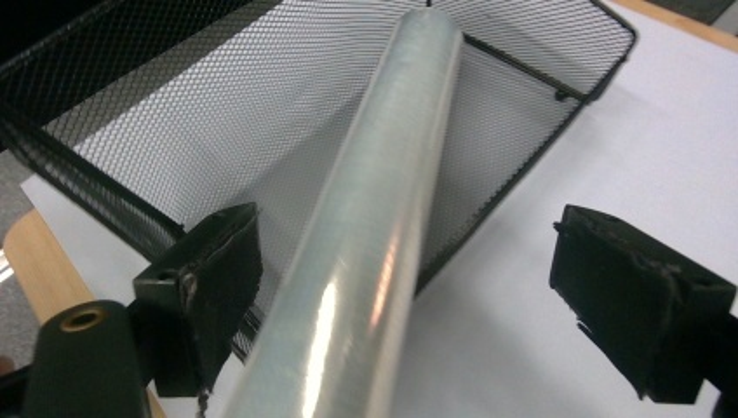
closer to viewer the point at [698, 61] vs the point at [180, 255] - the point at [180, 255]
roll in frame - yes
